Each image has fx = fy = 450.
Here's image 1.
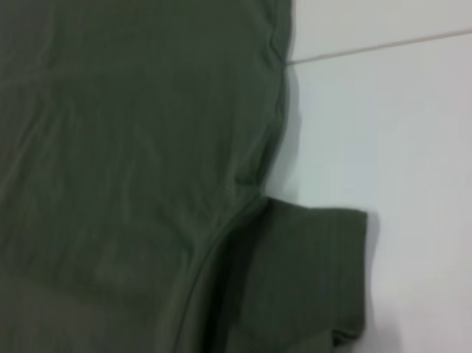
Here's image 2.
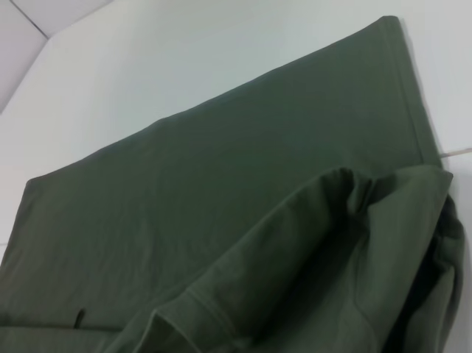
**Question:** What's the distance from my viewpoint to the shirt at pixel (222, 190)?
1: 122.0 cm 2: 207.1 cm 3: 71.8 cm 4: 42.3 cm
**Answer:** 4

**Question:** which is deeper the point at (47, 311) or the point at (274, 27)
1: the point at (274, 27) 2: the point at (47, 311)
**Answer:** 1

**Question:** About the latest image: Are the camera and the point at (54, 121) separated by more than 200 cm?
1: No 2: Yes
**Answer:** 1

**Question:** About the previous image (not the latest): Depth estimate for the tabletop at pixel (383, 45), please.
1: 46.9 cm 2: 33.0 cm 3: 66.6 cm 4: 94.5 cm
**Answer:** 2

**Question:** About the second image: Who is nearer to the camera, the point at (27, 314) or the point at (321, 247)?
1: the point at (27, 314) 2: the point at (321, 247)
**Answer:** 2

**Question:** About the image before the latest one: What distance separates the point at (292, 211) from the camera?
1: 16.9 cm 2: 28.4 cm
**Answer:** 2

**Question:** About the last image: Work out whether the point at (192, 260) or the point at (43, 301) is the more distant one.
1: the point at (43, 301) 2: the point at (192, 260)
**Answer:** 1

